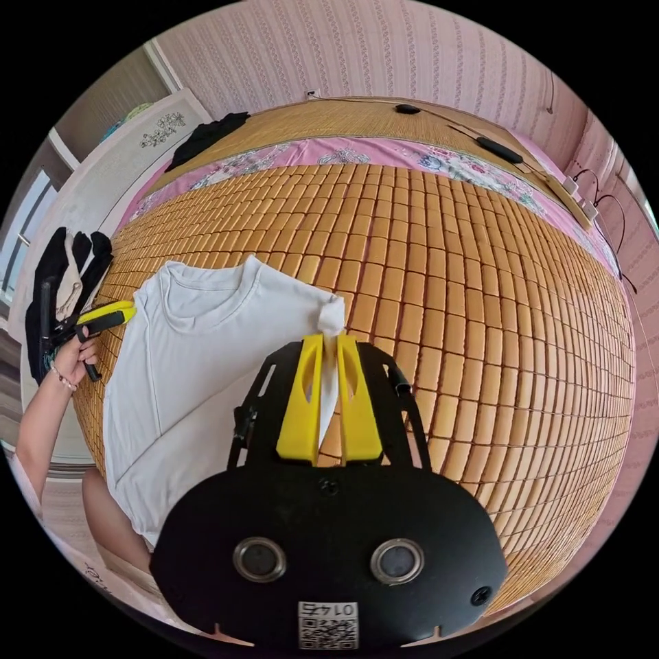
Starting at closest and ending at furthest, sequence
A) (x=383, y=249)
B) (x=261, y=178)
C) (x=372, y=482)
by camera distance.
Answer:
(x=372, y=482)
(x=383, y=249)
(x=261, y=178)

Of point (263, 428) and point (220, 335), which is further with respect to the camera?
point (220, 335)

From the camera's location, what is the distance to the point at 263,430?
0.208 ft

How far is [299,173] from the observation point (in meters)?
0.283

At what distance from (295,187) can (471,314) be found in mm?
325

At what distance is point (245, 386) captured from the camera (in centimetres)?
18.0

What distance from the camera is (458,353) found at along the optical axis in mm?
161

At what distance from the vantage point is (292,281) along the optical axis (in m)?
0.189

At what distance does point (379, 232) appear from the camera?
0.700ft

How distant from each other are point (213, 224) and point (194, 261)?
0.273 feet

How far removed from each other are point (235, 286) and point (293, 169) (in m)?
0.281

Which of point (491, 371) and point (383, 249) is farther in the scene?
point (383, 249)

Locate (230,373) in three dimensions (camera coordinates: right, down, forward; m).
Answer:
(-0.105, 0.039, 0.187)

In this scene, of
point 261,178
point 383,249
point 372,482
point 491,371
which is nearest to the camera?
point 372,482

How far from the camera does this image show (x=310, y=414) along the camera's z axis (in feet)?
0.230

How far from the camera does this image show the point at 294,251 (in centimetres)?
22.3

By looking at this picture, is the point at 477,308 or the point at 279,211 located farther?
the point at 279,211

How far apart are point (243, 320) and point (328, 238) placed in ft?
0.463

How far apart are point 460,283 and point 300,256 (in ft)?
0.613

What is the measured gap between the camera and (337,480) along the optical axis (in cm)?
4.6

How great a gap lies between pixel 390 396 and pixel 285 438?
1.76 inches

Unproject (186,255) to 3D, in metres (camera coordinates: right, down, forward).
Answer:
(-0.256, -0.144, 0.269)

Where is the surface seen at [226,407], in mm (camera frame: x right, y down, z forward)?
(-109, 74, 178)
